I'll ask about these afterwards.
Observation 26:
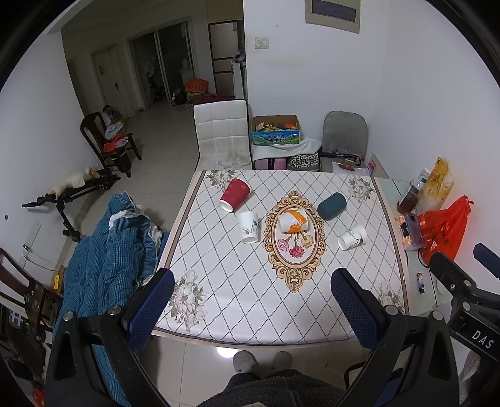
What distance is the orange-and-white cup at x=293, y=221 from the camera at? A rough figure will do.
59 cm

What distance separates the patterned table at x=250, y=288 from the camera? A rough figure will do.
53 cm

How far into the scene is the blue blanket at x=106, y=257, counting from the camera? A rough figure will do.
82 cm

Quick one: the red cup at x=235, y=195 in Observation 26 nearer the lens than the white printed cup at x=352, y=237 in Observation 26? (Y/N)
N

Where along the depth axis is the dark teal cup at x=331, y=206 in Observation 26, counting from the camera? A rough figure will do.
63 cm

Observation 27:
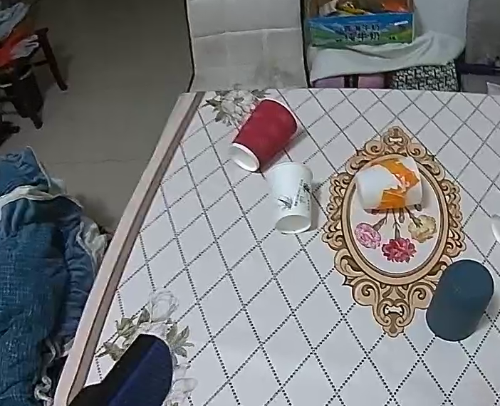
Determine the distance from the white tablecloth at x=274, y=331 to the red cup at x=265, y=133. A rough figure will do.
33 cm

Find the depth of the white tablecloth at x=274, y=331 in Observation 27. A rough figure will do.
54 cm

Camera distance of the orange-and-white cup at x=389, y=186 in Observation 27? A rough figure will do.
60 cm

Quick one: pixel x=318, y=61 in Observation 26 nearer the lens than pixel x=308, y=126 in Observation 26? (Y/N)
Y

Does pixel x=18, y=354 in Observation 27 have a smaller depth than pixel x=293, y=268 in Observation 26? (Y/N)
N

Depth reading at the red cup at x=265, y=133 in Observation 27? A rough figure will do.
71 cm

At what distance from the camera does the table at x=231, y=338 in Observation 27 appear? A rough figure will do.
55 cm

